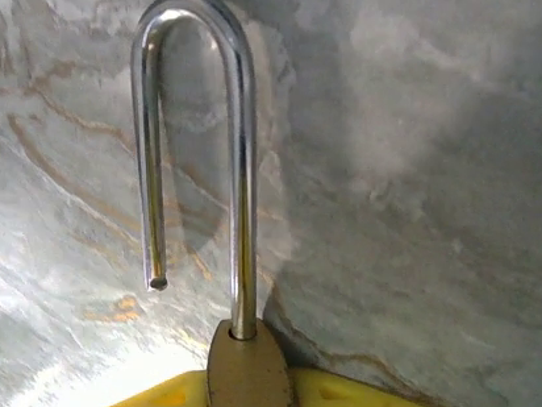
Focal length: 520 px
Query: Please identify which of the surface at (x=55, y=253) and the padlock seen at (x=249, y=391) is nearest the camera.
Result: the padlock seen at (x=249, y=391)
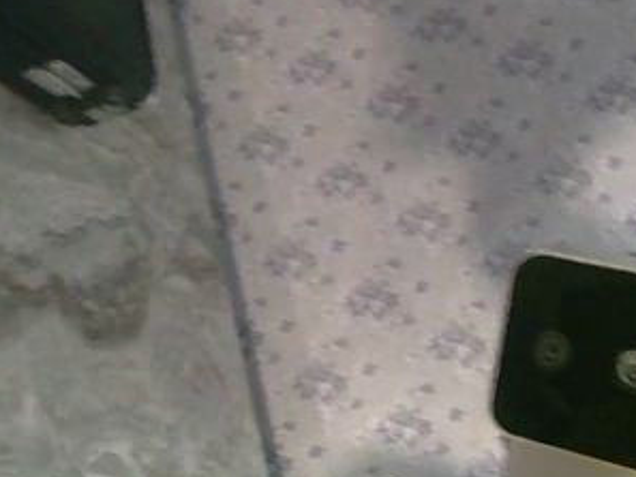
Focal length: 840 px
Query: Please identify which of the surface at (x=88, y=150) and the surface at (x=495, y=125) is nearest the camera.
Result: the surface at (x=88, y=150)
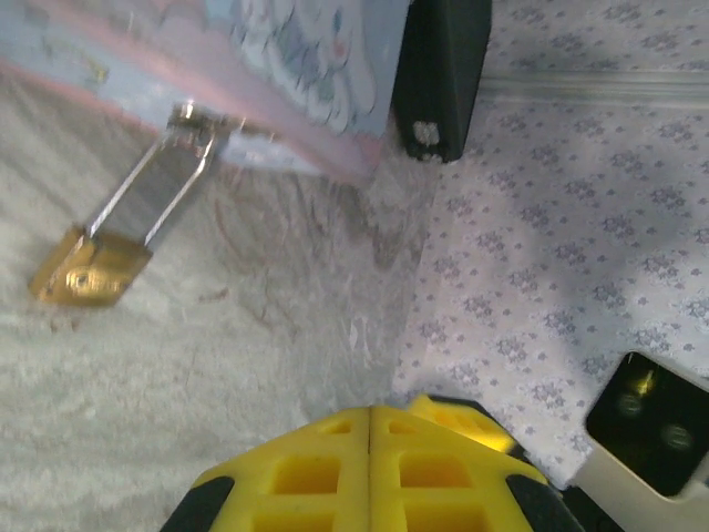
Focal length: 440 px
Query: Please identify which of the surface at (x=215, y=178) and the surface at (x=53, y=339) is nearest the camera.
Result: the surface at (x=53, y=339)
